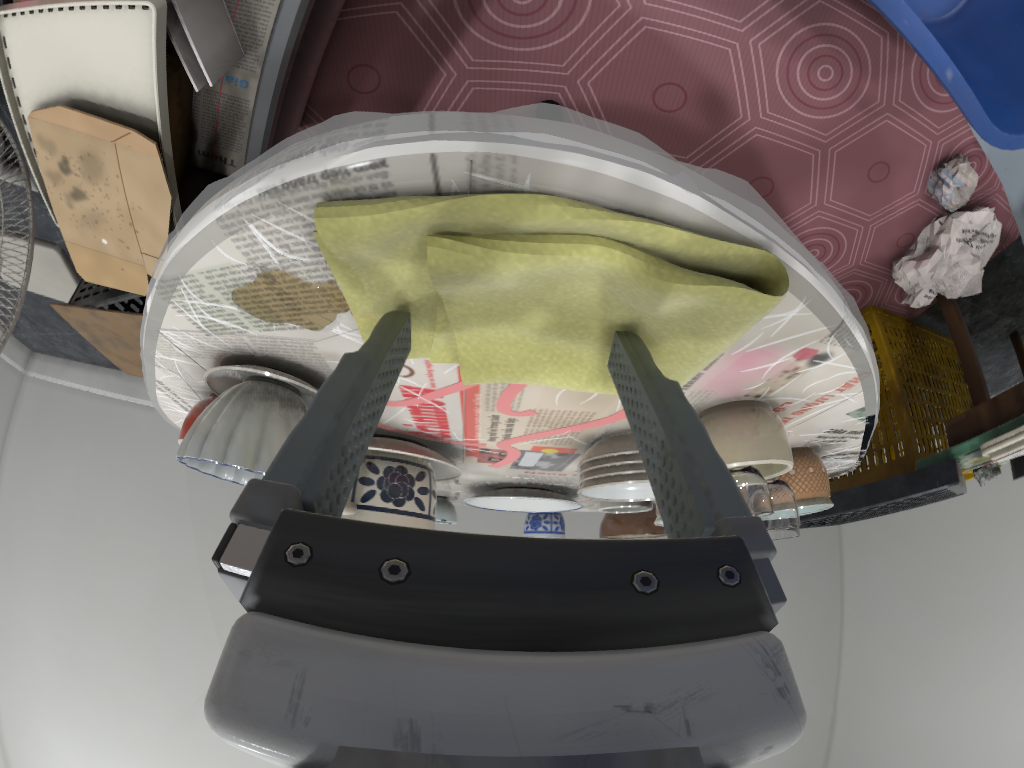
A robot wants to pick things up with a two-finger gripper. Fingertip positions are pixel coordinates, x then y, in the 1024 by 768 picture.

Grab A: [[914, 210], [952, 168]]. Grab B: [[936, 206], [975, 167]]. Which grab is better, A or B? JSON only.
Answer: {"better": "B", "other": "finger_hits_object"}

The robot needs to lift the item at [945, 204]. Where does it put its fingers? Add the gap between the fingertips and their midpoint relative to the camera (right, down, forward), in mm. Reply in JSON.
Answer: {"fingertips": [[934, 200], [971, 158]], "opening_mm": 89, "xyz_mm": [563, -261, 276]}

